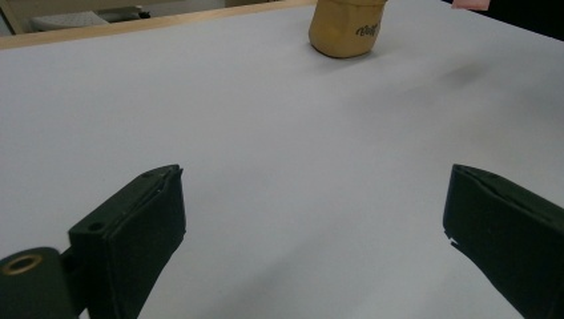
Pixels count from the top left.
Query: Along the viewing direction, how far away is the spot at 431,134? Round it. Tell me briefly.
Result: Depth: 25 cm.
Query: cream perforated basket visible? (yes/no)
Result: no
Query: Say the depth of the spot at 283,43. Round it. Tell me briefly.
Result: Close to 36 cm.
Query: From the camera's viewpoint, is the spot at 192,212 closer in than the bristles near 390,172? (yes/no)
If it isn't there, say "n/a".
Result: n/a
